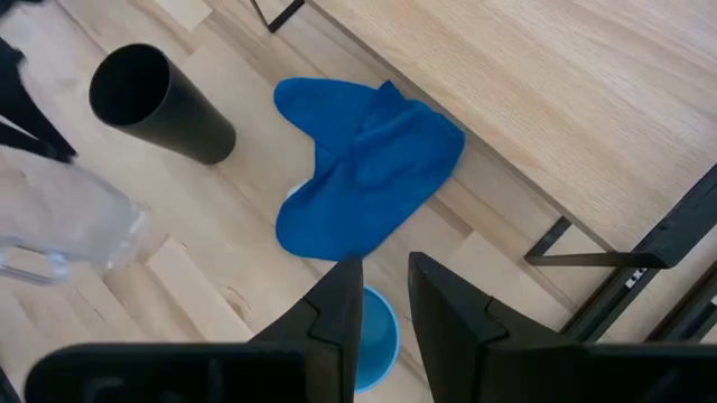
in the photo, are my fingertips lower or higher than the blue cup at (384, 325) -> Higher.
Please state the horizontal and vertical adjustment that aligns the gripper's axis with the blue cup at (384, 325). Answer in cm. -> Right: 1.6 centimeters / down: 17.2 centimeters.
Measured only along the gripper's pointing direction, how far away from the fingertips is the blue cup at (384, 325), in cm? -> 18.6 centimeters.
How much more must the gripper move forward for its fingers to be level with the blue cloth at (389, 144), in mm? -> 269 millimeters.
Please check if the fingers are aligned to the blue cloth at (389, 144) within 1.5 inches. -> Yes.
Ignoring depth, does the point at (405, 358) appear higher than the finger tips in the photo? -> No.
